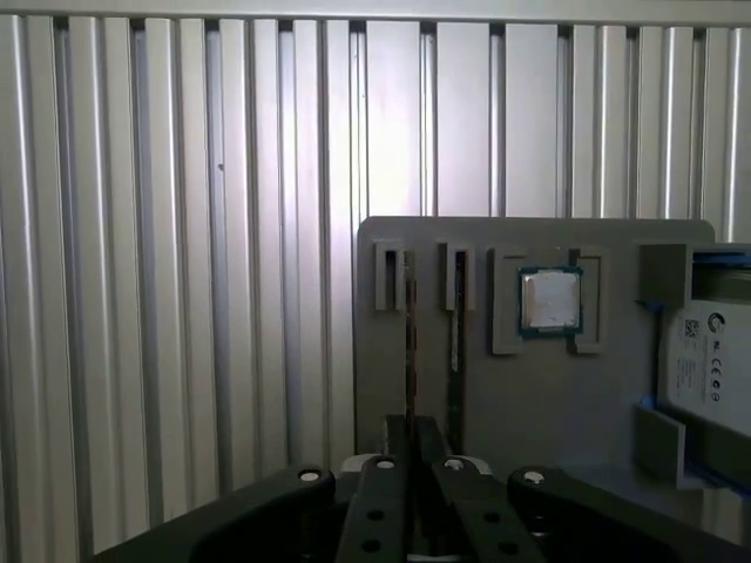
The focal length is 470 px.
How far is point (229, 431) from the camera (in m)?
0.262
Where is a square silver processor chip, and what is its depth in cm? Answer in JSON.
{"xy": [552, 292], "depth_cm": 24.6}
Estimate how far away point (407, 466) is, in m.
0.115
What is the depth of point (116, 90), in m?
0.248
